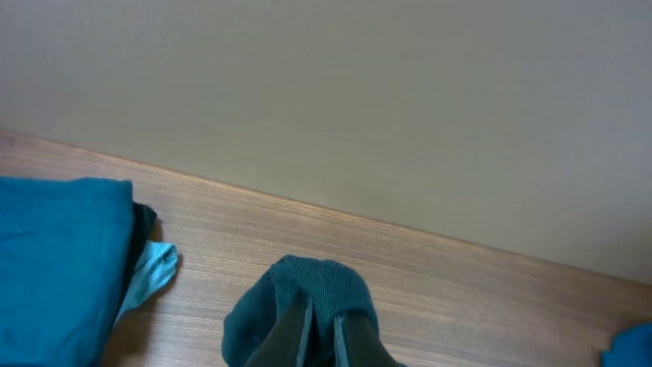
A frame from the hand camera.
Camera-to-spot at pixel <172, 51> range?
A. 102mm
B. 879mm
C. 428mm
D. 208mm
C. 428mm
Can you tell if the spot at pixel <110, 336> is more than 600mm away from the camera?
A. No
B. Yes
A. No
How far apart, point to point, are the spot at pixel <110, 336> and the spot at pixel <595, 301>?
A. 1500mm
B. 863mm
B. 863mm
Quick one: the spot at pixel <37, 226> nearer the lens than the spot at pixel <631, 240>?
A. No
B. Yes
B. Yes
